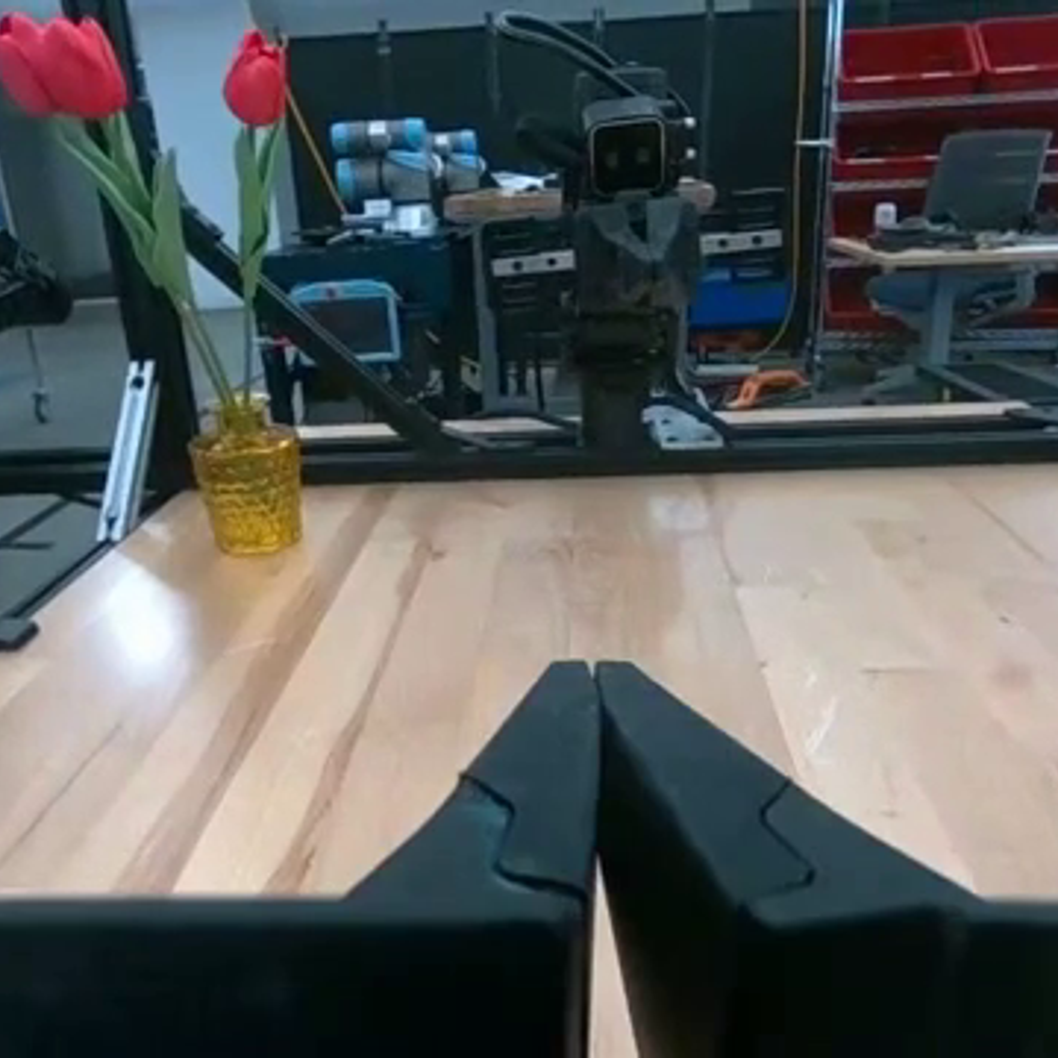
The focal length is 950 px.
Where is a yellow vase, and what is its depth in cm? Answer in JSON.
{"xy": [245, 454], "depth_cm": 63.0}
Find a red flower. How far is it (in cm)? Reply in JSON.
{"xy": [54, 60], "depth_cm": 45.5}
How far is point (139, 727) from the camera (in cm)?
44.7
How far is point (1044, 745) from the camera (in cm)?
39.3
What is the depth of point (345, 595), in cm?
57.8
